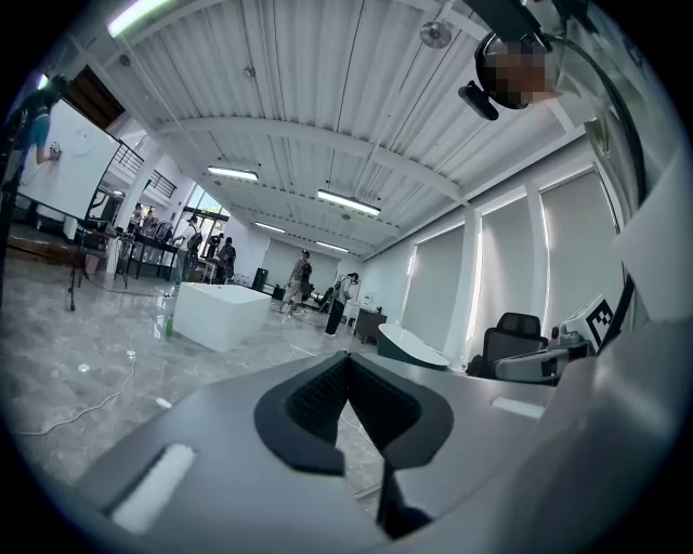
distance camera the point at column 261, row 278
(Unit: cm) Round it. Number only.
473
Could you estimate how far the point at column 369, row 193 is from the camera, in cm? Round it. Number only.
289
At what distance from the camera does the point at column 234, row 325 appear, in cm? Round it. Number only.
155
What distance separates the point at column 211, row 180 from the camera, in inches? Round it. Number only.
123
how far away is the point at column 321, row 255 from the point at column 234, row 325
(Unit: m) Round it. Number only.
3.77
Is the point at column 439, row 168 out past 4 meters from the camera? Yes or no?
no
